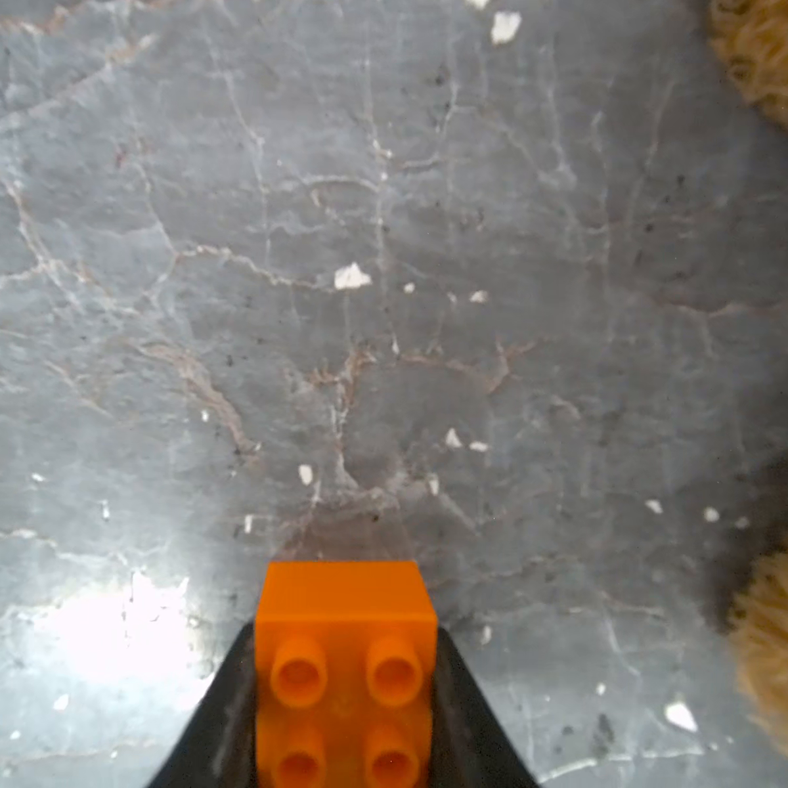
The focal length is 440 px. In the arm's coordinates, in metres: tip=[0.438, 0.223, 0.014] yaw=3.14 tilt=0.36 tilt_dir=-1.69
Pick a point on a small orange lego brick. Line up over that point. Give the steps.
Small orange lego brick: at (345, 654)
Spot straight below the gripper: (352, 647)
Offset right in the image ≈ -0.002 m
Offset up in the image ≈ 0.012 m
Image right, in the arm's axes = (cos(yaw), sin(yaw)) = (cos(3.14), sin(3.14)) = (-1.000, 0.002)
Image up, in the arm's axes = (-sin(yaw), cos(yaw)) = (-0.002, -1.000)
Move = offset right × image right + offset up × image up = -0.002 × (-1.000, 0.002) + 0.012 × (-0.002, -1.000) = (0.002, -0.012) m
Target = tip + move = (0.438, 0.223) + (0.002, -0.012) = (0.440, 0.211) m
Length of the move = √(0.002² + (-0.012)²) = 0.012 m
Lined up before the move (within 0.02 m)? 0.012 < 0.02, so yes
